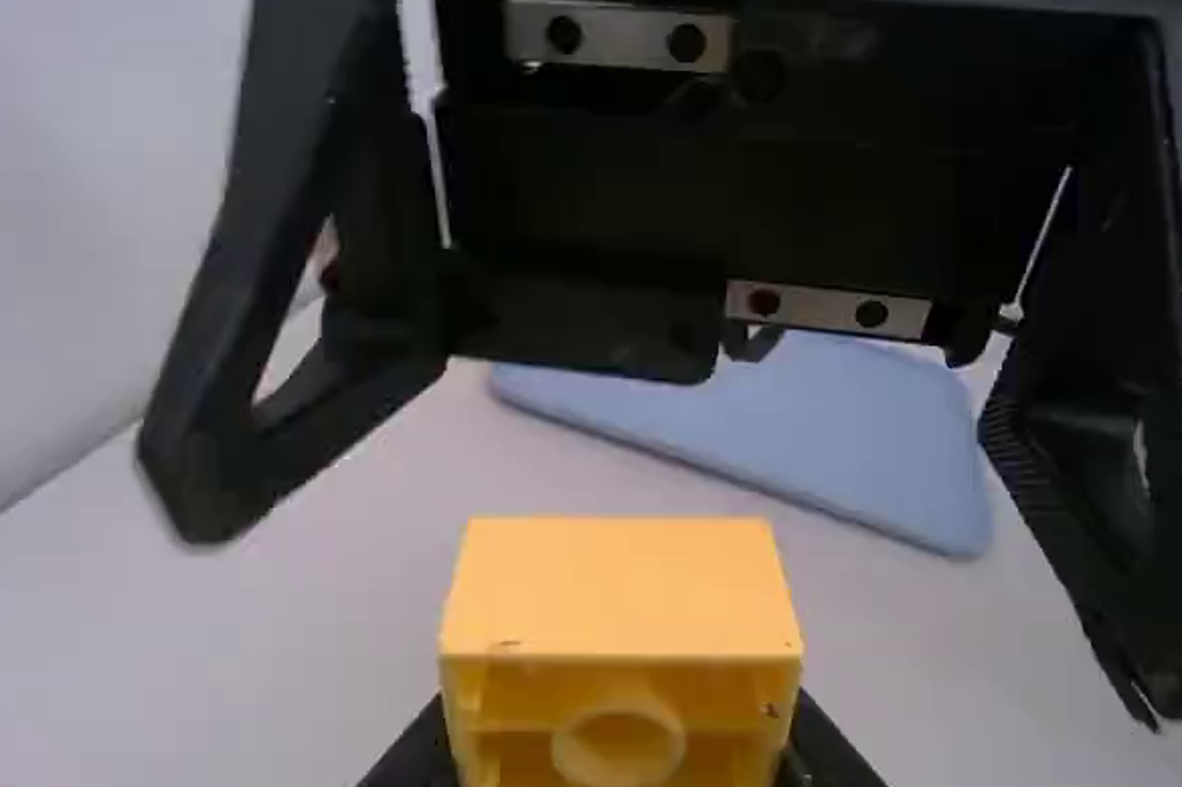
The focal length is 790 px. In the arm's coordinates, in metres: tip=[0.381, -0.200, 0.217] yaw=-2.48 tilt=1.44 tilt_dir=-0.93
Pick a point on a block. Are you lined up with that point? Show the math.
Block: at (622, 692)
Going straight down, the gripper lands at: (618, 721)
Offset right in the image ≈ -0.003 m
Offset up in the image ≈ -0.013 m (measured in the arm's xy plane; from this camera angle, the point appears above the landing spot)
Image right, in the arm's axes = (cos(yaw), sin(yaw)) = (cos(-2.48), sin(-2.48)) = (-0.789, -0.614)
Image up, in the arm's axes = (-sin(yaw), cos(yaw)) = (0.614, -0.789)
Move = offset right * image right + offset up * image up = -0.003 * (-0.789, -0.614) + (-0.013) * (0.614, -0.789) = (-0.006, 0.012) m
New position = tip + move = (0.381, -0.200) + (-0.006, 0.012) = (0.375, -0.188) m
Length of the move = sqrt((-0.006)^2 + 0.012^2) = 0.013 m
Lined up (within 0.02 m)? 0.013 < 0.02, so yes
